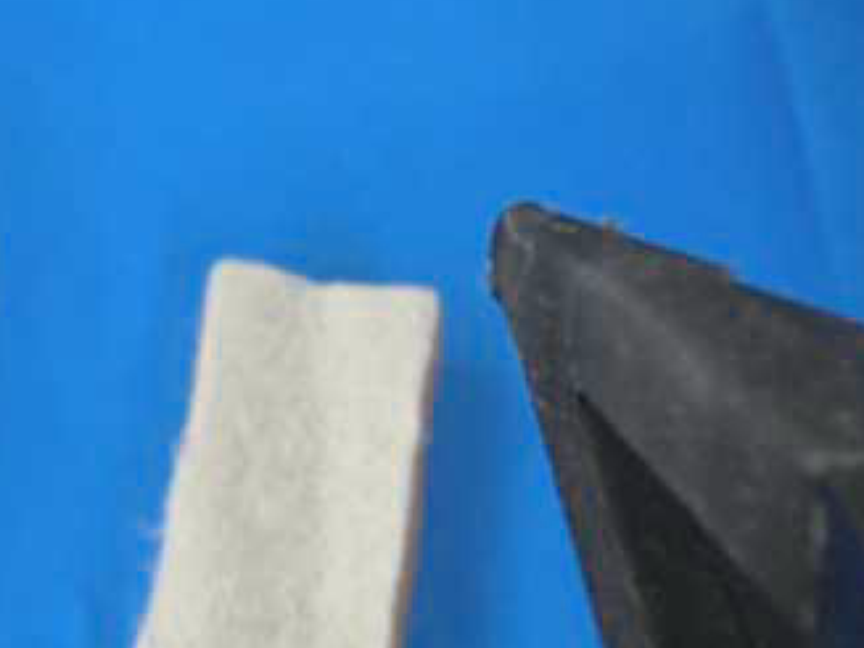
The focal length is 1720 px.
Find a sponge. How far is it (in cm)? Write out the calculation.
Pixel: (291, 506)
Endpoints: (166, 497), (415, 528)
Apparent size = sqrt((415 - 166)^2 + (528 - 497)^2) = 251 px
Physical size: about 5.4 cm
Distance from the camera = focal length * physical size / apparent size = 1720 * 5.4 / 251 = 37.0 cm
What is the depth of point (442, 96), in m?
0.461
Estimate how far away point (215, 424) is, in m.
0.382
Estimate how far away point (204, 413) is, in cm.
38.3
